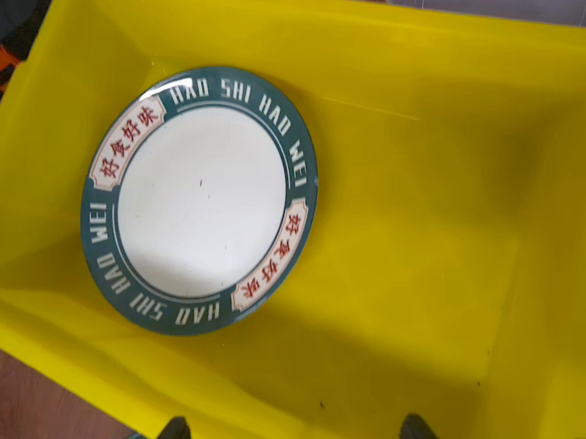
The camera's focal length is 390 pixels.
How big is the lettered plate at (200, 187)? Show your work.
True span ~ 20.1 cm
Opposite edges: (138, 324), (261, 78)
Span in pixels = sqrt((261 - 138)**2 + (324 - 78)**2) = 275 px
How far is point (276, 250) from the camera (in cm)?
28.3
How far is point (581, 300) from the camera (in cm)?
15.9
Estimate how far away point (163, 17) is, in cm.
29.2
